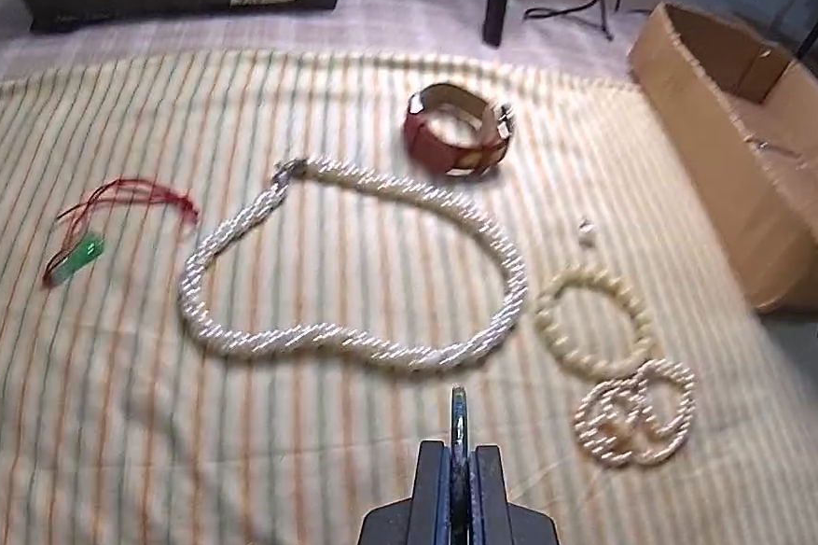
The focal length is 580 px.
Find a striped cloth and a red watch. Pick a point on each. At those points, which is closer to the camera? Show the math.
Striped cloth: pixel (56, 515), depth ≈ 15.8 cm
Red watch: pixel (491, 123), depth ≈ 30.9 cm
Comparison: 15.8 < 30.9
Closer to the camera: striped cloth
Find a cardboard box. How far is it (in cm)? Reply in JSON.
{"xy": [786, 249], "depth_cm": 27.0}
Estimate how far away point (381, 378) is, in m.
0.223
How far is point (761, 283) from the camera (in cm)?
29.5
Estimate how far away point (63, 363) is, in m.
0.186
